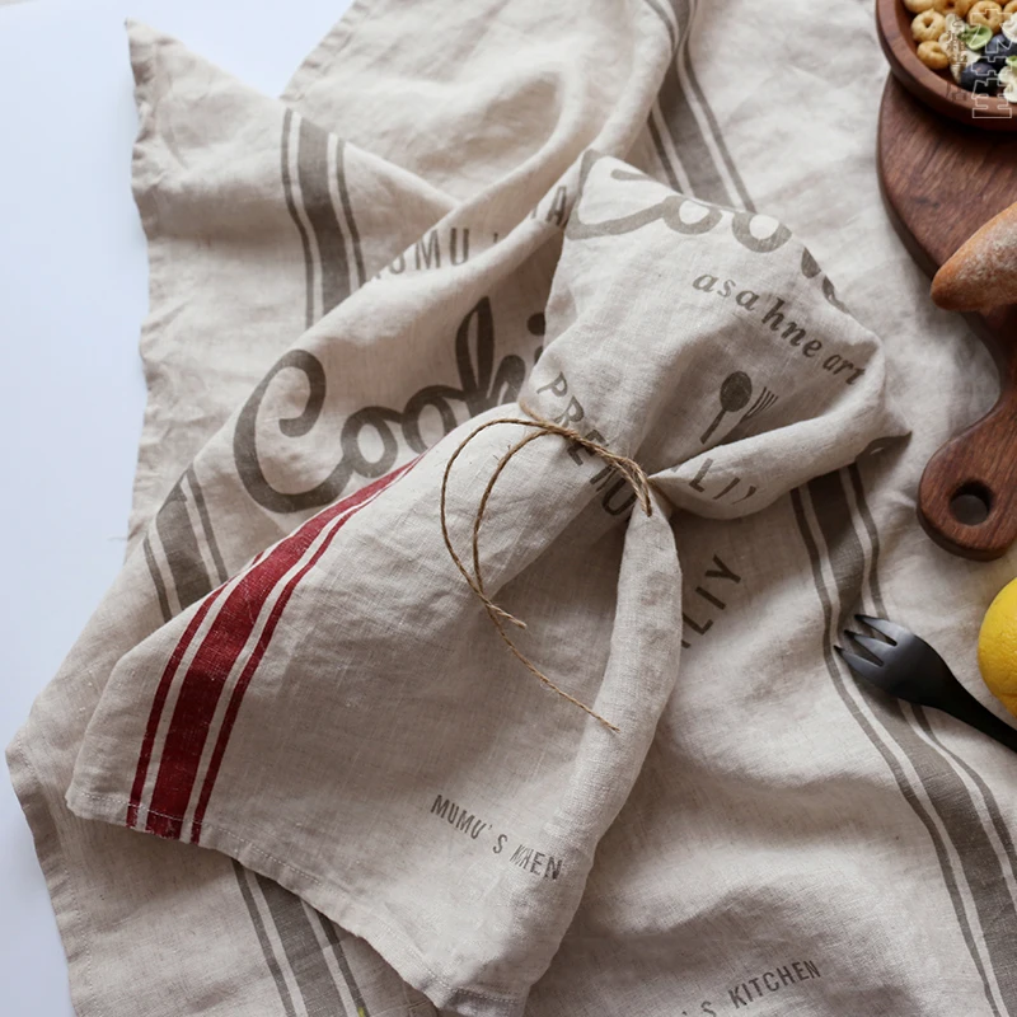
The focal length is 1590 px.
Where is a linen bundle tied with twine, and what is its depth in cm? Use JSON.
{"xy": [570, 547], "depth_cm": 68.9}
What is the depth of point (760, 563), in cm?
72.0
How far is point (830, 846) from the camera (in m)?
0.684
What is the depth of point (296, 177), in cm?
77.0
